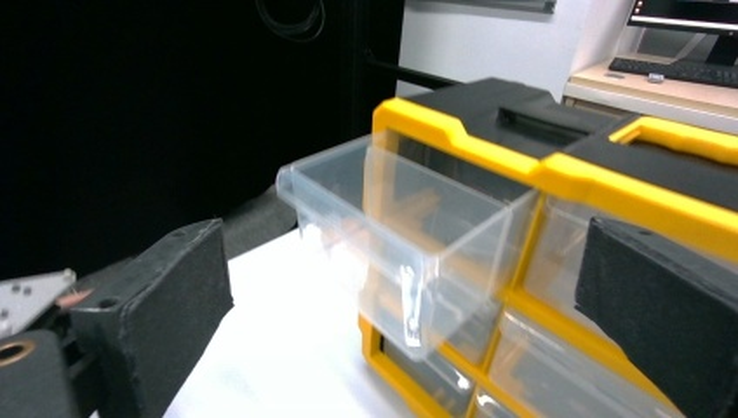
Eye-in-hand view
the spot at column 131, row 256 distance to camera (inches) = 58.6
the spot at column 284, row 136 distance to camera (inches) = 69.1
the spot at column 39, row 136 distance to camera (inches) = 43.0
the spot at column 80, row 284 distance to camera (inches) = 55.1
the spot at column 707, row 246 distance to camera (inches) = 6.5
